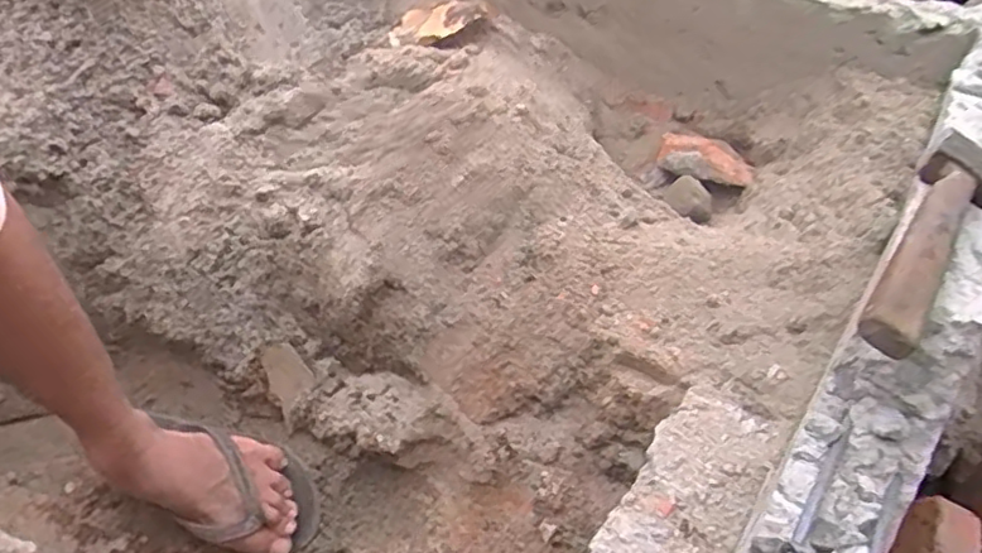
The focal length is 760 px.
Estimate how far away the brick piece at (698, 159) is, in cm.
100.0
